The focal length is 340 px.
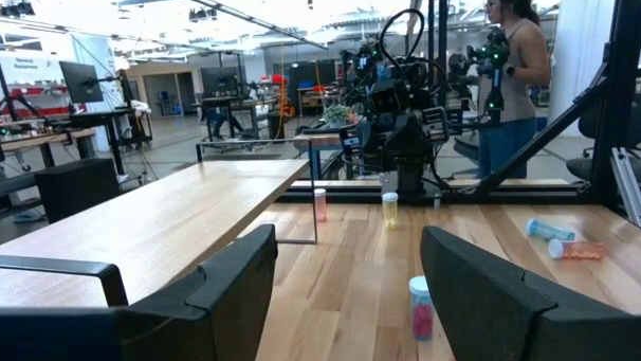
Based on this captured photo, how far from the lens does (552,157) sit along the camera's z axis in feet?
11.423

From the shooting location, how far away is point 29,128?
3.195 metres

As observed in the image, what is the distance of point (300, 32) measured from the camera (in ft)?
13.612

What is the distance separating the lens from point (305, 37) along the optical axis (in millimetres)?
4154

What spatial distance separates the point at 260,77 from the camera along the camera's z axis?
173.27 inches

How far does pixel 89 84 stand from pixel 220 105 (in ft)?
4.563

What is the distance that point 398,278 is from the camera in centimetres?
46.3

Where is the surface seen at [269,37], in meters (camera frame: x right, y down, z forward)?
(-0.633, -1.756, 4.220)

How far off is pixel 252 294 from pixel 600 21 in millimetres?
4754

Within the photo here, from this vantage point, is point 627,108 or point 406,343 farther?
point 627,108

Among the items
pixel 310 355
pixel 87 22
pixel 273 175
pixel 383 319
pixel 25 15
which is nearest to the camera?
pixel 310 355

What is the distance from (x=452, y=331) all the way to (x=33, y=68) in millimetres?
5143

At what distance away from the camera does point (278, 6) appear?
407.7 cm

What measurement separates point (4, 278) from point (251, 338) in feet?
0.866

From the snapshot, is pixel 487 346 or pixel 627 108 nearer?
pixel 487 346

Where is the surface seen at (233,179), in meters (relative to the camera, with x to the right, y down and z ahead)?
(-0.118, -0.001, 0.464)

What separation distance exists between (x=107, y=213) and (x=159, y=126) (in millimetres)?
4762

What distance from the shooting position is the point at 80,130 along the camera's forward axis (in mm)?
3376

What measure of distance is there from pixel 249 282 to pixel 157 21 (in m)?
5.058

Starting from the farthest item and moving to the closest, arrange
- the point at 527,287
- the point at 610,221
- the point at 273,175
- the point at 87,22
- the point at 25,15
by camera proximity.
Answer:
1. the point at 87,22
2. the point at 25,15
3. the point at 610,221
4. the point at 273,175
5. the point at 527,287

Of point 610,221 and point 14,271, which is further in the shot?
point 610,221

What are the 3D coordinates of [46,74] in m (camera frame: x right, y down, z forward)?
(-3.150, -1.213, 3.923)

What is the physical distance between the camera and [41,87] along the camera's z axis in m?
3.705
